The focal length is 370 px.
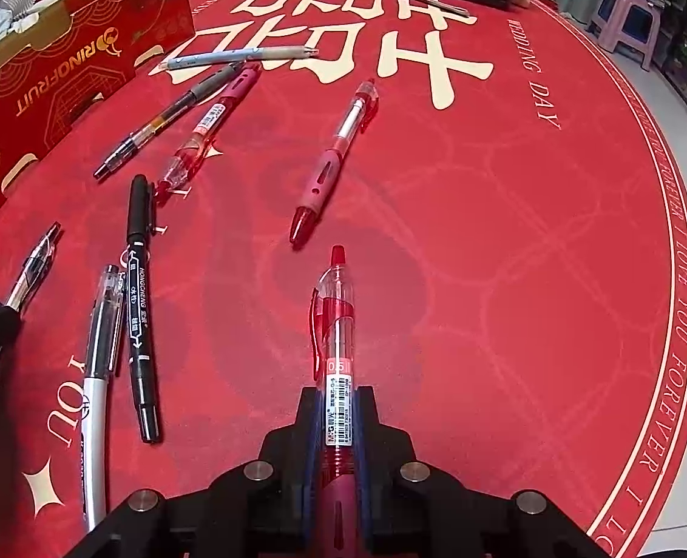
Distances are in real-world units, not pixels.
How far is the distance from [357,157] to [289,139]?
0.041 m

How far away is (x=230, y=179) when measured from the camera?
0.184 m

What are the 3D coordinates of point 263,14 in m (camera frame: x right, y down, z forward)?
(-0.084, -0.287, 0.323)

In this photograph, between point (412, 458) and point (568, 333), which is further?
point (568, 333)

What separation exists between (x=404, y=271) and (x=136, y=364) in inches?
4.50

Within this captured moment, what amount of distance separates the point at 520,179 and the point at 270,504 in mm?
194

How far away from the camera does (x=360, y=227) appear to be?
0.167 m

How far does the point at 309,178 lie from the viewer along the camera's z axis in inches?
7.22

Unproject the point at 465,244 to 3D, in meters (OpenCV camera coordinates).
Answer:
(0.055, -0.016, 0.162)

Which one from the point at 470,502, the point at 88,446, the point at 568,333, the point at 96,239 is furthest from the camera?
the point at 96,239

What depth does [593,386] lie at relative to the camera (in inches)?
5.00

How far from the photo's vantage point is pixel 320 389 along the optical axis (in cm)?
12.4

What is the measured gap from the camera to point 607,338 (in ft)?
0.452

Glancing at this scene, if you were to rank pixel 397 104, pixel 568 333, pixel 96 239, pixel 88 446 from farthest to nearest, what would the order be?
pixel 397 104 > pixel 96 239 > pixel 568 333 > pixel 88 446

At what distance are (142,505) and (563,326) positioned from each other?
163mm

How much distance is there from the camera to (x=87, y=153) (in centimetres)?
20.7

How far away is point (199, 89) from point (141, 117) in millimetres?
49

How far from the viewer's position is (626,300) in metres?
0.148

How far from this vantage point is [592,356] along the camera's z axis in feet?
0.439

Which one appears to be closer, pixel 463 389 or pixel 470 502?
pixel 470 502

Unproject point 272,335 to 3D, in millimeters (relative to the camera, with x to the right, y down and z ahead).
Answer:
(-27, 22, 140)

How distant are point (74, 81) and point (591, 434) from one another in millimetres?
391

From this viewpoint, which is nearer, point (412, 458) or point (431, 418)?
point (412, 458)
